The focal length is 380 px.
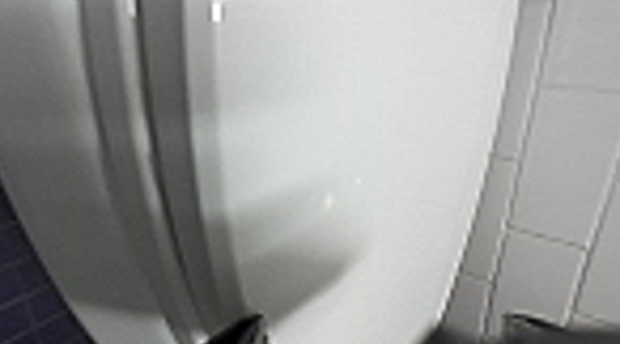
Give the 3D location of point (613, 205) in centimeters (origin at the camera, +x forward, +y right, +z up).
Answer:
(36.5, 29.3, -3.3)

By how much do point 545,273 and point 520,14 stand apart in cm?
27.6

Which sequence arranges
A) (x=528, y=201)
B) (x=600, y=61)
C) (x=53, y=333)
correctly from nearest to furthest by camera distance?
(x=600, y=61) → (x=528, y=201) → (x=53, y=333)

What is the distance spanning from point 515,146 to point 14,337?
26.08 inches

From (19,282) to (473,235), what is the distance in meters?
0.579

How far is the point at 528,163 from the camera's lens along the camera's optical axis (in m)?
0.403

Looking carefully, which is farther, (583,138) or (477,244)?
(477,244)

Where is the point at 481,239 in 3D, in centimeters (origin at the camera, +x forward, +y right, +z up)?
(45.0, 20.4, -8.1)

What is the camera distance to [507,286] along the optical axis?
0.443m

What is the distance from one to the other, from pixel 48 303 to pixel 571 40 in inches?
27.53

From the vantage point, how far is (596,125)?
35.9cm

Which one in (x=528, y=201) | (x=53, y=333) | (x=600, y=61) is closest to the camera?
(x=600, y=61)

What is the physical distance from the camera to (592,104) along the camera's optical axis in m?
0.358

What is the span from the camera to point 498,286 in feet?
1.476

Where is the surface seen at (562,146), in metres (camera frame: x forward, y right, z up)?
(0.380, 0.253, 0.025)

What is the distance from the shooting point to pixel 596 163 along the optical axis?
0.365 meters

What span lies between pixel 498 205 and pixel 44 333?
2.035 feet

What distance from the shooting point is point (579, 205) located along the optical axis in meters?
0.382

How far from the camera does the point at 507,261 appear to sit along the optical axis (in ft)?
1.434

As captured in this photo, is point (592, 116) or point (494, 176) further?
point (494, 176)

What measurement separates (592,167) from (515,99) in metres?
0.098

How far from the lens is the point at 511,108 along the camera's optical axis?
40.5 centimetres

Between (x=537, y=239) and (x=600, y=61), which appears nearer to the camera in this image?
(x=600, y=61)
